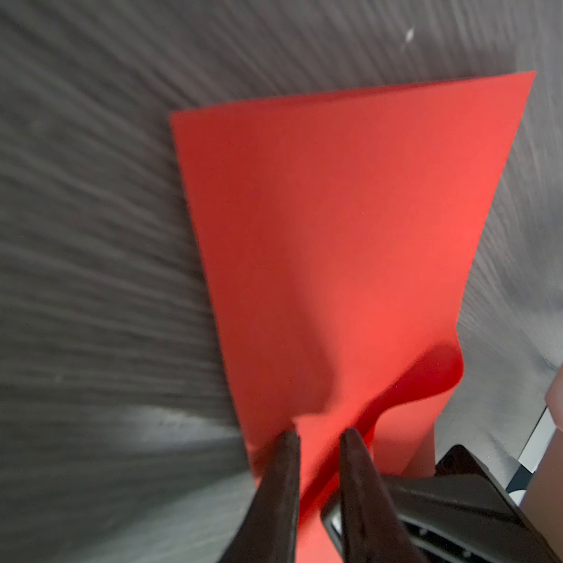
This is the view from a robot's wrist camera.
Question: How much farther forward along the gripper's axis is the curling red sheet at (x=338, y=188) than the fingertips?
Answer: 6 millimetres.

Question: L/R offset to the curling red sheet from the tips?
Answer: 6 millimetres right.

